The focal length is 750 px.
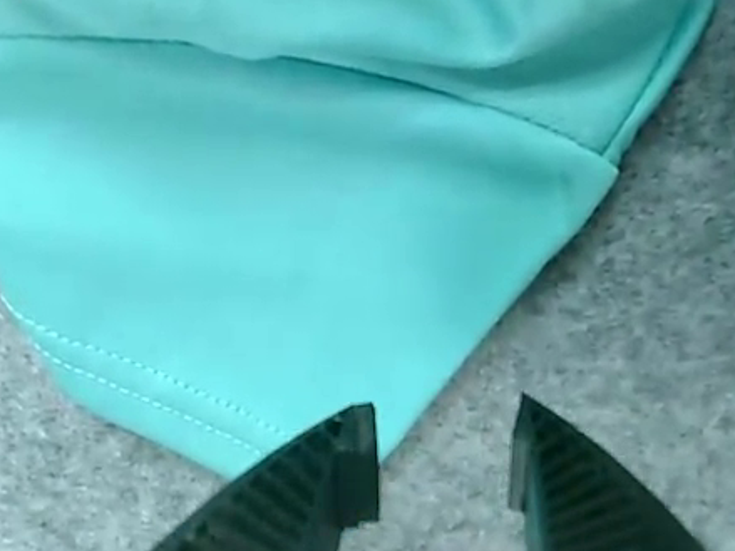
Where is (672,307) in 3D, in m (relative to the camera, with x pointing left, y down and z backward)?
(-0.061, 0.006, -0.147)

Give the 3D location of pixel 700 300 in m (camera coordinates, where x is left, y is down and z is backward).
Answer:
(-0.066, 0.005, -0.146)

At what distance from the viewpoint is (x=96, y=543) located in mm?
188

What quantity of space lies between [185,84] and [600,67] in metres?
0.074

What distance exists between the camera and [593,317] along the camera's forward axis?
15.1cm

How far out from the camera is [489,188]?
142 millimetres

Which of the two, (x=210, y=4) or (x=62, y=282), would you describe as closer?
(x=210, y=4)

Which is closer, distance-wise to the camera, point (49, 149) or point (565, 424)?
point (565, 424)

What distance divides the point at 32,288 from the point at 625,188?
0.120m

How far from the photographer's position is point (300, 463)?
0.378 feet

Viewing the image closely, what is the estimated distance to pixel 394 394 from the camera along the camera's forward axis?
0.158 m

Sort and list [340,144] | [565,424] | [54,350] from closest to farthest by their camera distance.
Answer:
[565,424], [340,144], [54,350]

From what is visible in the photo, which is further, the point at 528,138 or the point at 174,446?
the point at 174,446

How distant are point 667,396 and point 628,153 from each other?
5.1cm

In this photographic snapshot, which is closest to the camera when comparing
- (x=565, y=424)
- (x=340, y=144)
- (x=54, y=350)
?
(x=565, y=424)

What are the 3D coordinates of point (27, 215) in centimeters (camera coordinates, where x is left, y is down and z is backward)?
(6.6, -1.2, -15.2)

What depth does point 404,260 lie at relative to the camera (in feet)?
0.489

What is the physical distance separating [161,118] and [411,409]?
0.076m

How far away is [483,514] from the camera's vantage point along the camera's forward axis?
168 mm

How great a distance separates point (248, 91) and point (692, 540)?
0.104 metres

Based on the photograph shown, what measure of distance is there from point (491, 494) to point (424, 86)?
9.0 centimetres

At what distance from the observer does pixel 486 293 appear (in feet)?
0.485

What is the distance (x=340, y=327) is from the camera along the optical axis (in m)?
0.156
